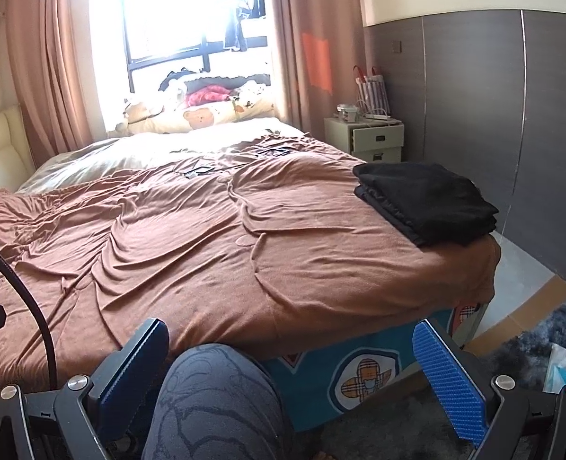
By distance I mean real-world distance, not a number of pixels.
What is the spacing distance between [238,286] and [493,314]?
0.834 m

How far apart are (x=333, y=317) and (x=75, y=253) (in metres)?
0.565

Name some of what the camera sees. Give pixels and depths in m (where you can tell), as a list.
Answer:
- bedside cabinet [366, 138]
- brown cover [200, 249]: 0.504 m

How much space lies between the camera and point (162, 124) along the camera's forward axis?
1.710 metres

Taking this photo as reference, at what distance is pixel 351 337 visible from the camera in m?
0.389

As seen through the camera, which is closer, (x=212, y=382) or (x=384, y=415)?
(x=212, y=382)

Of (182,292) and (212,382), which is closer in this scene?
(212,382)

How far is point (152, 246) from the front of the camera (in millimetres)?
529

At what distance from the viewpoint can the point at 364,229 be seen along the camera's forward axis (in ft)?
1.710

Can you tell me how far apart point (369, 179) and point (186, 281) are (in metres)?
0.406

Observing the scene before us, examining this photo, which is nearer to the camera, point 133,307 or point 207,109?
point 133,307

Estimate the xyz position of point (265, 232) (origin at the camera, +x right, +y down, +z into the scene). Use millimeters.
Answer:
(-32, 4, 531)

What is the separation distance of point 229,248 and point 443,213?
0.375m

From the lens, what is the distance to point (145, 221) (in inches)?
25.35

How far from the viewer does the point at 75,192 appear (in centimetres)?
86.8

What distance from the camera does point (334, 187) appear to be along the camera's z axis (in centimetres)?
70.4

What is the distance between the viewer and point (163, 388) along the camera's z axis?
0.263 metres

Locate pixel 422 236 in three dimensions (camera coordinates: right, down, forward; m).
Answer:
(0.234, 0.010, 0.457)
